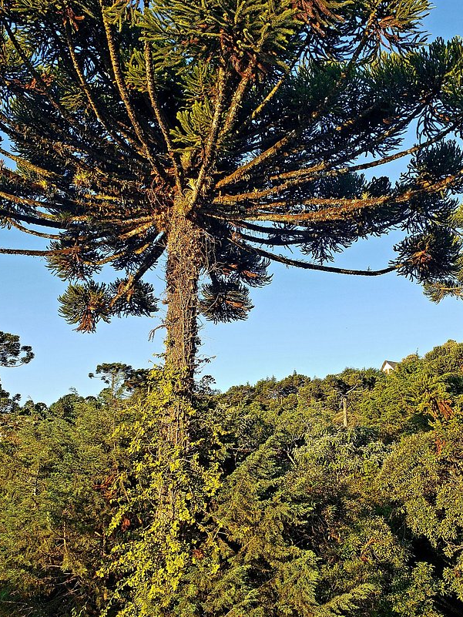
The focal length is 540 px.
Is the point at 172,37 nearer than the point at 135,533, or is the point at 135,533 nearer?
the point at 172,37

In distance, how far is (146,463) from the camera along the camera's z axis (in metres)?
7.48

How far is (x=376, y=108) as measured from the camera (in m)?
7.73

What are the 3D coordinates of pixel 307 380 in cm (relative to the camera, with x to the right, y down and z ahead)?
(687, 651, 4998)

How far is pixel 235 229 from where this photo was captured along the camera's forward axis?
9.30 metres

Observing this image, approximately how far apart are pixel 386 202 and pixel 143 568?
5.86m

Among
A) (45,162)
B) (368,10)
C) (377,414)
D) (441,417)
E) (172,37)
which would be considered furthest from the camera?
(377,414)

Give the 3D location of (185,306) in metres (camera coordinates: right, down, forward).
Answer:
(-0.66, -0.03, 7.70)

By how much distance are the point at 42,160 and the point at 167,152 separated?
7.37ft

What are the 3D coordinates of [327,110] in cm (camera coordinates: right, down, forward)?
(123, -253, 688)

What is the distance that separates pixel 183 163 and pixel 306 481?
15.2 ft

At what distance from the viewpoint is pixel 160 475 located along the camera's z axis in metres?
6.85

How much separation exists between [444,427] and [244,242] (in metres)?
5.08

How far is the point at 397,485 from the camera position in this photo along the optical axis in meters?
10.4

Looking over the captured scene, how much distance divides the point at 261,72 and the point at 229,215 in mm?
2845

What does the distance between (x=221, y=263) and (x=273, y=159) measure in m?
3.31

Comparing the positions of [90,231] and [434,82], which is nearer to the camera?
[434,82]

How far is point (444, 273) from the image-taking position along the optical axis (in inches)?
388

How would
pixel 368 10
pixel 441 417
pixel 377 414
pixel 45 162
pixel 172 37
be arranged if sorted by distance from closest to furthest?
1. pixel 172 37
2. pixel 368 10
3. pixel 45 162
4. pixel 441 417
5. pixel 377 414

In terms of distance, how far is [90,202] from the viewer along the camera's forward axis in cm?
850

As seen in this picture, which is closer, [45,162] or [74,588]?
[74,588]

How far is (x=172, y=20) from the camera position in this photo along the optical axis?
17.6 ft

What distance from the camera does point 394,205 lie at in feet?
27.5
